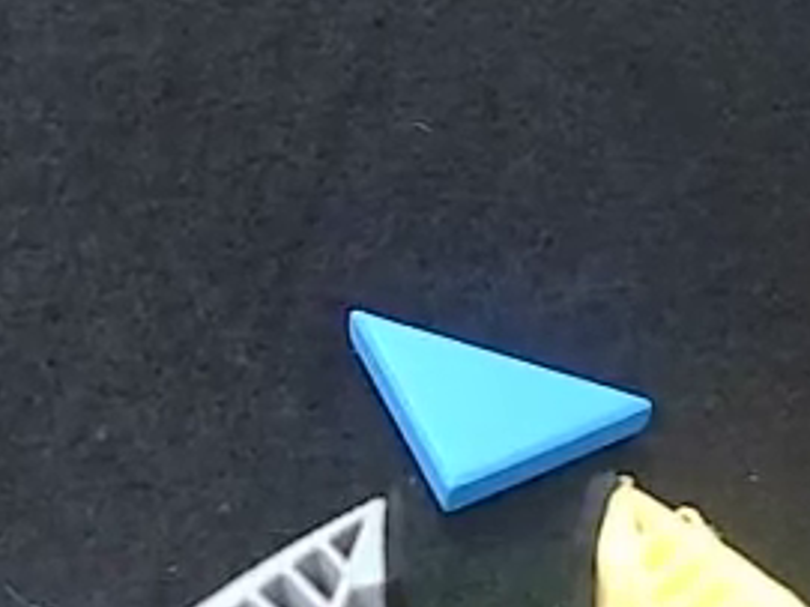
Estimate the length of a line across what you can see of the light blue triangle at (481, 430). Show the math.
Real span ≈ 2.1 cm
Endpoints: (457, 509), (504, 355)
Span in pixels = √((504 - 457)² + (509 - 355)²) = 161 px
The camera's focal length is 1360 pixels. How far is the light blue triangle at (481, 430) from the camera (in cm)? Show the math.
Depth = focal length × real span / span in pixels = 1360 × 2.1 / 161 = 17.7 cm
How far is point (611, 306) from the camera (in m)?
0.192
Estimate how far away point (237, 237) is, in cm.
19.3
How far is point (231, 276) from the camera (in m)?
0.189
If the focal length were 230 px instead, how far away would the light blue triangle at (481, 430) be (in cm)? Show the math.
Depth = focal length × real span / span in pixels = 230 × 2.1 / 161 = 3.0 cm
